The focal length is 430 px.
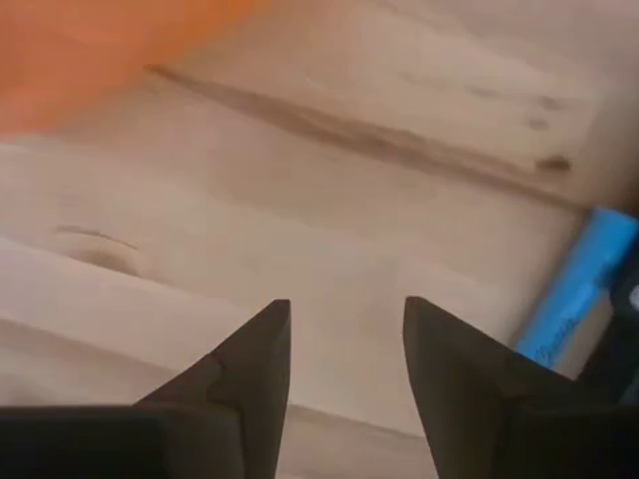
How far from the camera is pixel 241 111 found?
7.06 inches

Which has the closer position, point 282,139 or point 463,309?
point 282,139

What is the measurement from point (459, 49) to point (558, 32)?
0.04 m

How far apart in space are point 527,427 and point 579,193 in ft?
0.56

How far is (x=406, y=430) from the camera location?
0.760 feet

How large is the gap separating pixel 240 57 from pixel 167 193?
66mm

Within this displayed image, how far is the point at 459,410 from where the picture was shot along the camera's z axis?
7.5 cm

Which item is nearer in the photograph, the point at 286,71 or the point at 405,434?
the point at 286,71

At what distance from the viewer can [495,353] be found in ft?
0.24

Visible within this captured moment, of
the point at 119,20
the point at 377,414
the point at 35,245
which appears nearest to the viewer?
the point at 119,20

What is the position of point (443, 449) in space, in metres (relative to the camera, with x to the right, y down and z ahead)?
(0.024, 0.040, 0.083)

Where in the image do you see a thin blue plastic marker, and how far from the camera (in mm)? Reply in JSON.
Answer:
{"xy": [574, 288], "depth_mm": 194}

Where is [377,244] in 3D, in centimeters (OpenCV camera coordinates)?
(2.6, 0.2, 19.9)

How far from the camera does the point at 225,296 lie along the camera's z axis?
205 mm

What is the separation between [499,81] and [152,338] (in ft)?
0.65

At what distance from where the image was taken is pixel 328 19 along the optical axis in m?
0.17

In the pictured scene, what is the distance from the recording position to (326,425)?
0.751 ft

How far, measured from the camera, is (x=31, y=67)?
172 millimetres
